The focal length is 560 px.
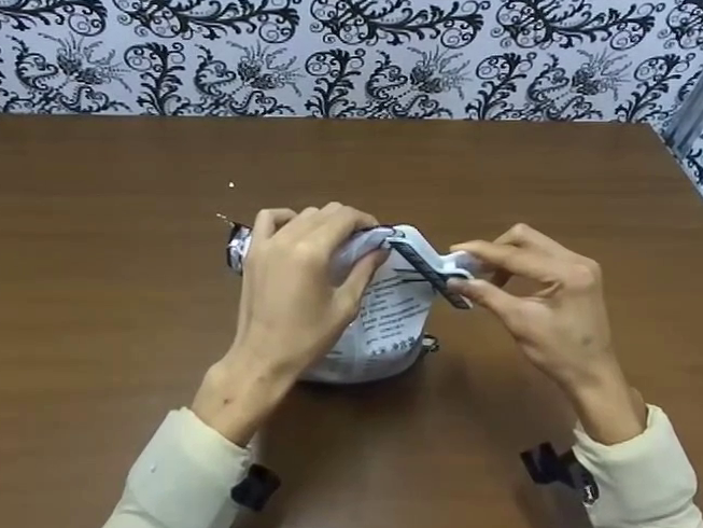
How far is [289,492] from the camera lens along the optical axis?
0.488 meters

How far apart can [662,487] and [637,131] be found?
2.146 ft

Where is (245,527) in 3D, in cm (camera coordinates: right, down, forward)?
(-8.8, 21.8, 46.7)

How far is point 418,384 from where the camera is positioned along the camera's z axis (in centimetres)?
56.8

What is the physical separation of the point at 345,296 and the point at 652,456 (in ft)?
0.742

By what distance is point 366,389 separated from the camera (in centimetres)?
56.1

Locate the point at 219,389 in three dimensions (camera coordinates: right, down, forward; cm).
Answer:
(-8.7, 8.2, 36.5)

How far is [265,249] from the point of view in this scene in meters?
0.386

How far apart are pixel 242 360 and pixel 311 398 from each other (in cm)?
19.3

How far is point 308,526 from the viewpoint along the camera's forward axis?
0.469 m

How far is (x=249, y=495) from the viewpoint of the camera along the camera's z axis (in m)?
0.373

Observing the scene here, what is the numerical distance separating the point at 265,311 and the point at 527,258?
193mm

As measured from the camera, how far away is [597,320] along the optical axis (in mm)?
399

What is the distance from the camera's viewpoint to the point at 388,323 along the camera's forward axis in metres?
0.460

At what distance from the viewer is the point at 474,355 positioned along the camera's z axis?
1.942 ft

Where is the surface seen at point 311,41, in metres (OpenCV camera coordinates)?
(-0.052, -0.290, 0.728)
